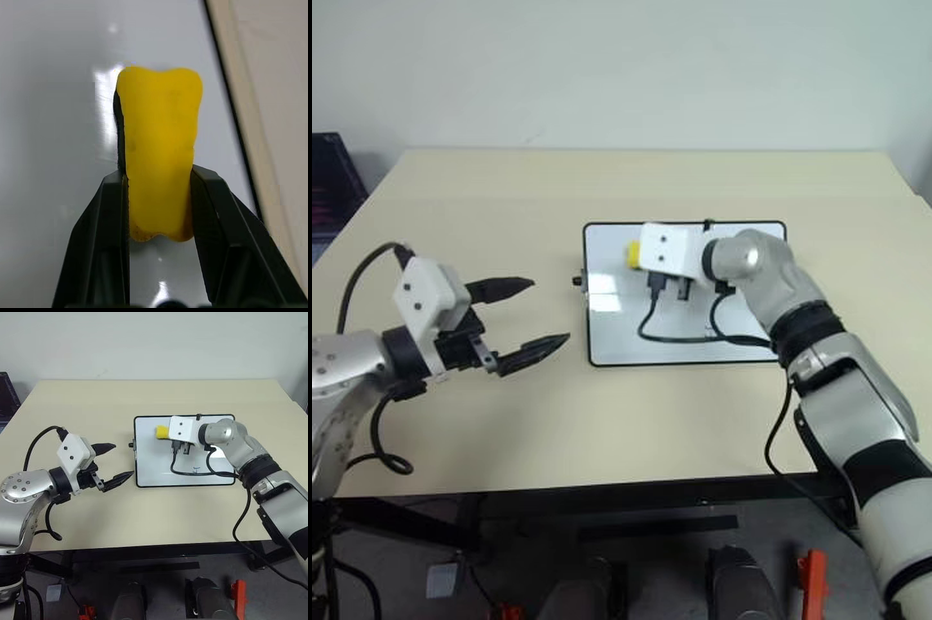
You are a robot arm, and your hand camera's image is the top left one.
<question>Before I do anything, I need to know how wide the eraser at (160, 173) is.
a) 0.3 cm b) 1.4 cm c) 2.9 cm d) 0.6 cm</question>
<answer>c)</answer>
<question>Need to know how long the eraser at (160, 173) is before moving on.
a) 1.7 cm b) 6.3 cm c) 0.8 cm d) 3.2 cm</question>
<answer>b)</answer>
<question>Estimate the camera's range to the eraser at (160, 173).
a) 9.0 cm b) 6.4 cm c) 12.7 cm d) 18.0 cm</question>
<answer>a)</answer>
